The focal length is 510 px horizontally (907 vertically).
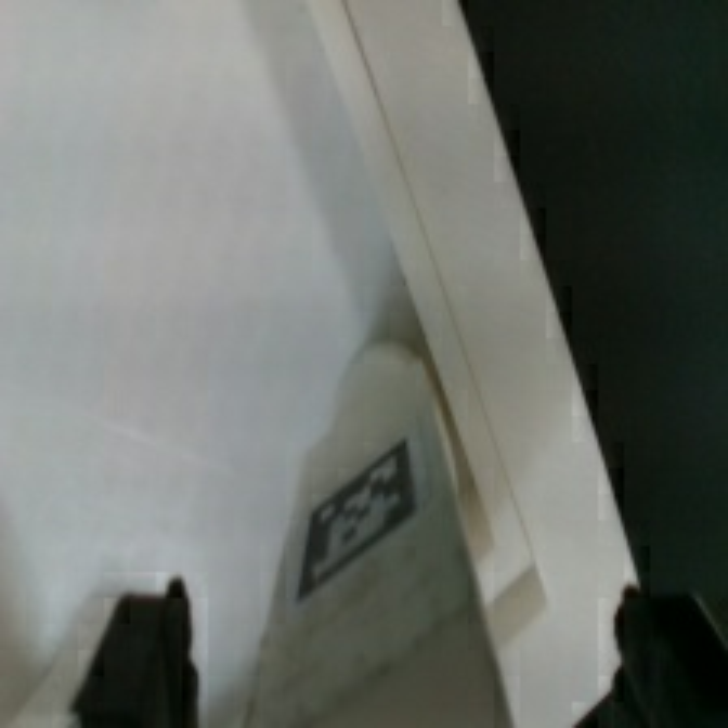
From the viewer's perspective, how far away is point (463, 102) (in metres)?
0.109

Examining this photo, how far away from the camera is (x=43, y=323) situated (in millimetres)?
143

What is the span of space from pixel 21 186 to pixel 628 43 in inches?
6.41

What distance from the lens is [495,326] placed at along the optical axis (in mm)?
115

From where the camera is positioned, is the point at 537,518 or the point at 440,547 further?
the point at 537,518

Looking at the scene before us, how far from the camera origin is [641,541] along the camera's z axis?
0.495ft

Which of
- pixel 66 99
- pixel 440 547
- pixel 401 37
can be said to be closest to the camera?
pixel 440 547

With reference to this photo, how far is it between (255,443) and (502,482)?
68mm

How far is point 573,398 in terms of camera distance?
117 mm

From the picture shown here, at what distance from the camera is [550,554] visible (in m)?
0.122

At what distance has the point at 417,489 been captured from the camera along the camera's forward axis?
0.082 metres

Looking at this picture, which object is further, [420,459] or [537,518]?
[537,518]

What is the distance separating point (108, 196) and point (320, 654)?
10.6cm

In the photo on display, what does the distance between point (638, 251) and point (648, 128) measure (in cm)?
1.8

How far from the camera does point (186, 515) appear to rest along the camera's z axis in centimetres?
14.8

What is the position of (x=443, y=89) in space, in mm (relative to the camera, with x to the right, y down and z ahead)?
(16, -32, 109)

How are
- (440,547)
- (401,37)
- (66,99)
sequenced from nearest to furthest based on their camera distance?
(440,547) < (401,37) < (66,99)

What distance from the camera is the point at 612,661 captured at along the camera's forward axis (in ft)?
0.413

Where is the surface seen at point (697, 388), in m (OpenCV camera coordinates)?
(0.092, 0.005, 0.145)

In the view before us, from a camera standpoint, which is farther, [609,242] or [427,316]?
[609,242]

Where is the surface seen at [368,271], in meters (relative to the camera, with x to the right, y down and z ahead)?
(0.000, -0.013, 0.139)

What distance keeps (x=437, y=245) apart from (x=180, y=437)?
0.263ft
